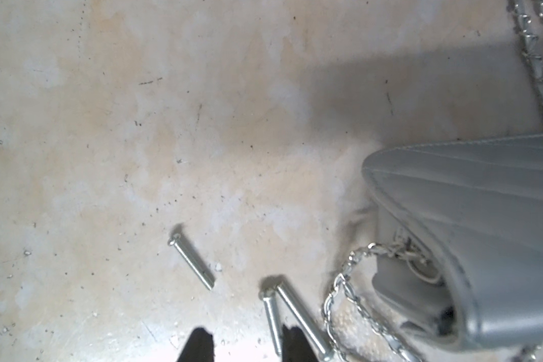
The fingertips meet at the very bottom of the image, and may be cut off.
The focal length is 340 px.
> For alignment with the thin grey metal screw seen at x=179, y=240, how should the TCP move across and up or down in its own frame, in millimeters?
left 26 / down 29
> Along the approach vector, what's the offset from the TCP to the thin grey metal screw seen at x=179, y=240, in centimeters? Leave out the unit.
7.9
